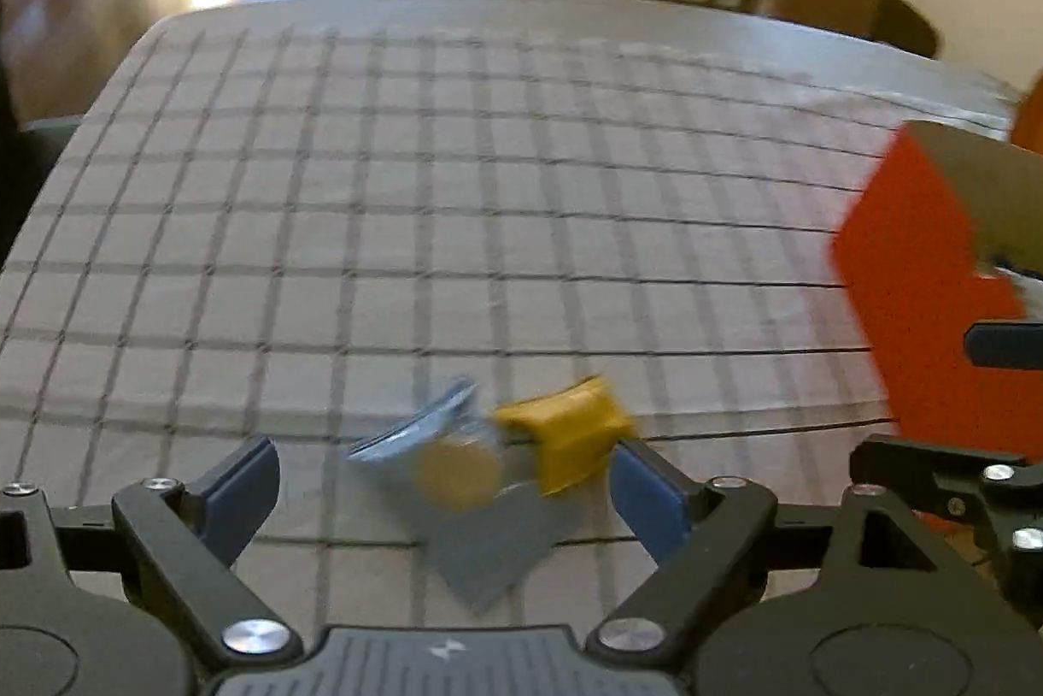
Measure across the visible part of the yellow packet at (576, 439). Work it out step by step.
Actual size ≈ 4.1 cm
Edges: (547, 395), (599, 474)
Size in pixels = sqrt((599 - 547)^2 + (474 - 395)^2) = 95 px
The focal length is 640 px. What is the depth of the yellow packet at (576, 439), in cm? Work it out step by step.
Distance = focal length * actual size / size in pixels = 640 * 4.1 / 95 = 27.6 cm
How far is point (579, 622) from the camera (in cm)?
22.8
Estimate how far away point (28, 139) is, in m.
0.859
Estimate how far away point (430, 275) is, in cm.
33.3
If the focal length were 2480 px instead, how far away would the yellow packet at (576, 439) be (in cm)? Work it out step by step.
Distance = focal length * actual size / size in pixels = 2480 * 4.1 / 95 = 107.0 cm
